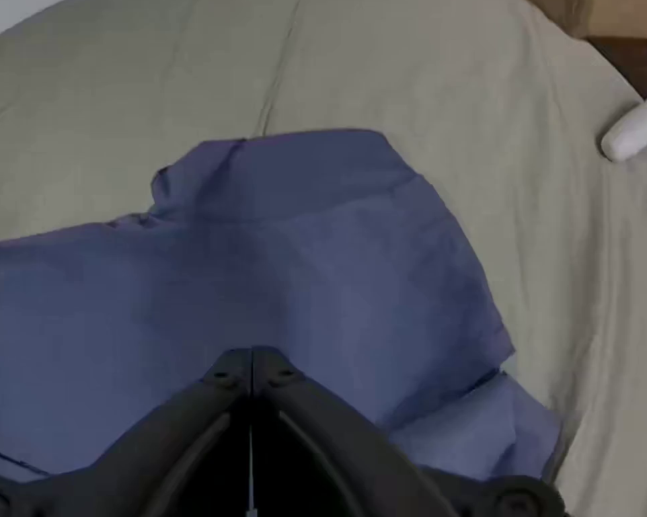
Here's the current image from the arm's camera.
Verify: the point at [138, 305] has smaller depth from the camera than the point at [117, 417]. Yes or no? No
Verify: the point at [50, 218] has smaller depth from the camera than the point at [27, 374]. Yes or no? No
Verify: the point at [457, 133] has smaller depth from the camera than the point at [334, 246]. Yes or no? No
Depth reading at the point at [432, 158], in centimeters? 31 centimetres.
